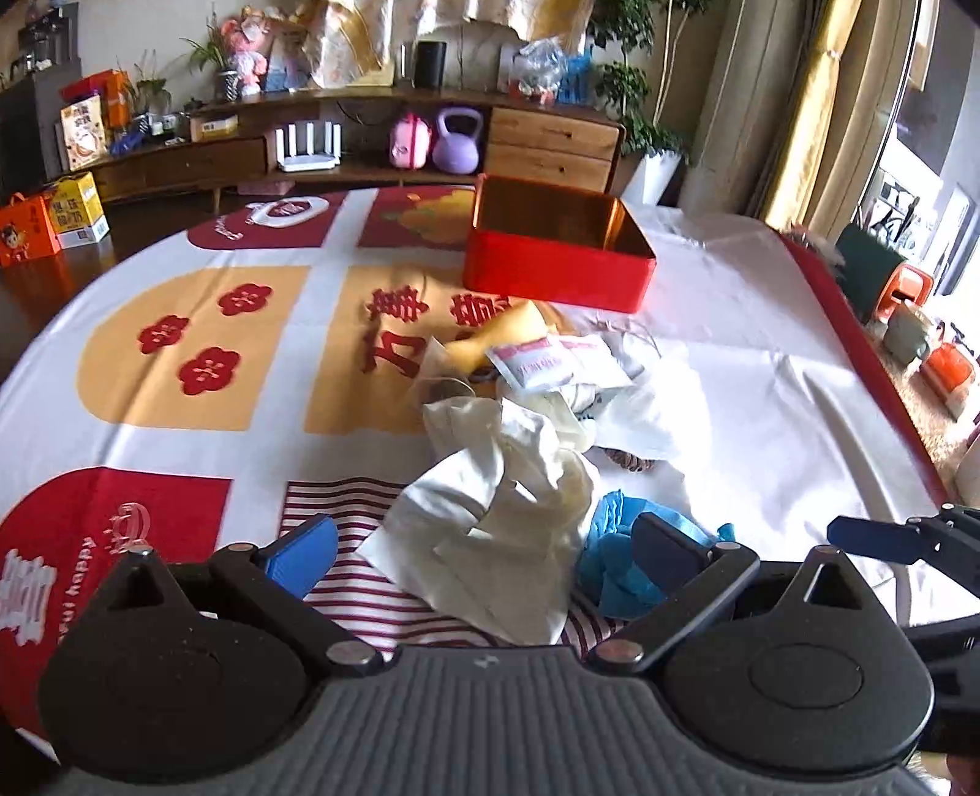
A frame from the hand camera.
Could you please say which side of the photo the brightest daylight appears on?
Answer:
The right side
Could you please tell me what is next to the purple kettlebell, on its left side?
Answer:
A small pink case or bag
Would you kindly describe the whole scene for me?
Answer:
A dark gripper with blue pads reaches over a table covered by a printed cloth in white, red and tan. A pile of crumpled white and blue material and small packets lies in the middle, with an open red box behind it. In the background are a curved wooden cabinet, plants and curtains.
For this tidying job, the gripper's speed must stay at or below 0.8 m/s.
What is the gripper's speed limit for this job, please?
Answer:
0.8 m/s
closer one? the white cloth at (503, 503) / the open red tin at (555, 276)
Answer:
The white cloth.
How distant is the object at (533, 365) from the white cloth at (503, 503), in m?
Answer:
0.086 m.
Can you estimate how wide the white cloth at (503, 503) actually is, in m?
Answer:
0.089 m.
